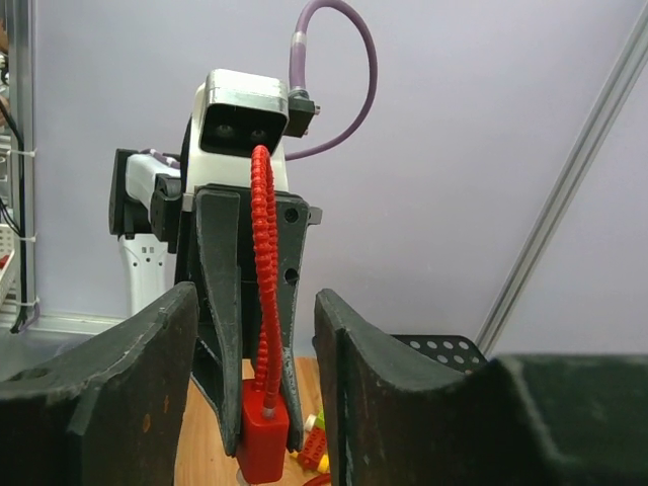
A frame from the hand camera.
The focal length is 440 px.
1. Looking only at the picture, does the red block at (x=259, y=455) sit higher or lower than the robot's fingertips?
lower
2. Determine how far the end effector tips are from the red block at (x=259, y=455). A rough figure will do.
0.07 m
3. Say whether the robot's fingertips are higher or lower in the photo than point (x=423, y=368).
higher
